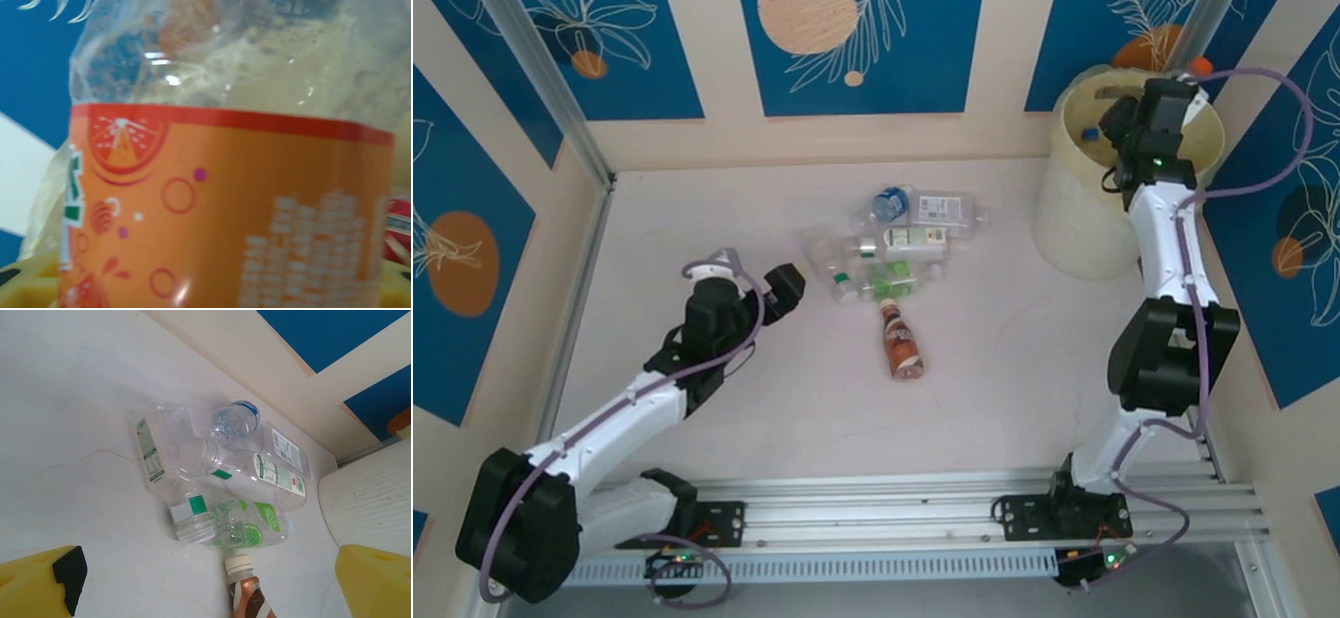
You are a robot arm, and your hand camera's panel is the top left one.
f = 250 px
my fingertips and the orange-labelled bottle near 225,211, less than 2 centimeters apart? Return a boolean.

false

